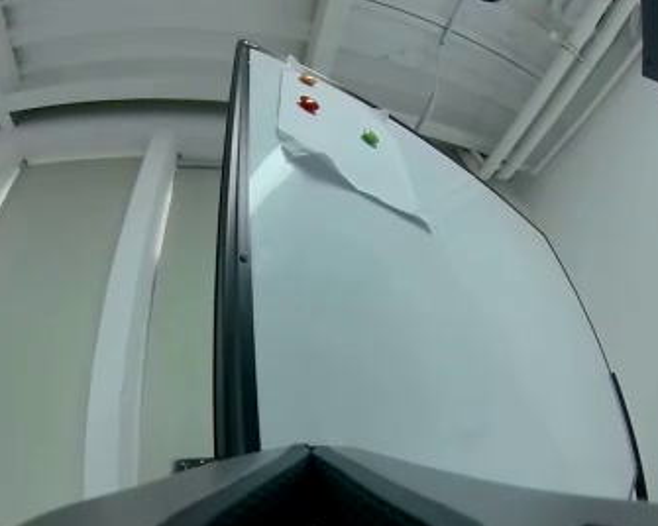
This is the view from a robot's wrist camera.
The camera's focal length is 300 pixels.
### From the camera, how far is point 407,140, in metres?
I'd estimate 0.577 metres.

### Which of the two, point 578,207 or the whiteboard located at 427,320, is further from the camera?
Point 578,207 is the farther one.

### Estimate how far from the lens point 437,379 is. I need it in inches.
Looks like 8.9 inches.

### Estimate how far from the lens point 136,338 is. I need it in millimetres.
That's 827 millimetres.

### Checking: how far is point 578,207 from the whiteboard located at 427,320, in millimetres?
About 2132 millimetres apart.

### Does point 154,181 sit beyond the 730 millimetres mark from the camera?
Yes

